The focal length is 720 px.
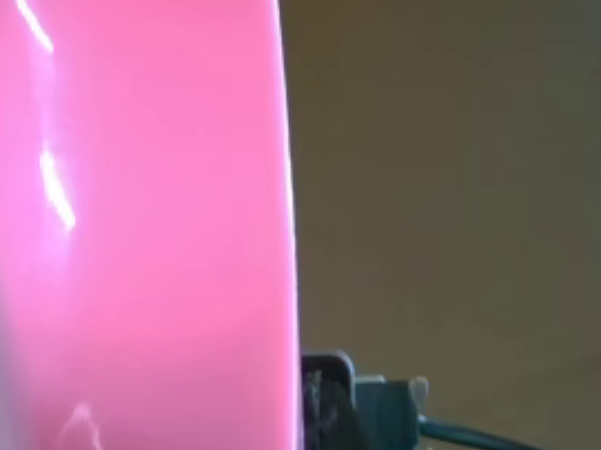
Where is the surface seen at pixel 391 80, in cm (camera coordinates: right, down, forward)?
(10.1, -16.0, 78.7)

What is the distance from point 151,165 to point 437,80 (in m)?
0.732

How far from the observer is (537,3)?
752 mm

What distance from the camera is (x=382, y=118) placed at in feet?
2.591

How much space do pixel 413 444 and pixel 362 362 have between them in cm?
59.6

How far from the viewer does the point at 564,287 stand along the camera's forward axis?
2.478ft

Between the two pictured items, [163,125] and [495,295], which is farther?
[495,295]

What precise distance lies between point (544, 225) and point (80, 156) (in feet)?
2.415

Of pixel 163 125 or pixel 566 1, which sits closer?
pixel 163 125

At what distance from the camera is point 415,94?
78.2cm

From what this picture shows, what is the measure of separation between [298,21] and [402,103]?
0.502ft

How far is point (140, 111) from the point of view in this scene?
80 mm

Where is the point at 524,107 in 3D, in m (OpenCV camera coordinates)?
(0.239, -0.126, 0.758)

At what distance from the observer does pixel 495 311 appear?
0.769 meters

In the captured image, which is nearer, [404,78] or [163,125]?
[163,125]

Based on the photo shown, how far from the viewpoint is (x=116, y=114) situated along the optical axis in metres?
0.079

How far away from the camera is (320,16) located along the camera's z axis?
2.630 ft

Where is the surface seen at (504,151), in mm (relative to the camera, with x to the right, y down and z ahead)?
(218, -79, 764)

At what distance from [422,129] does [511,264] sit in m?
0.172

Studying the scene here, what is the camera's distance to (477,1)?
765mm
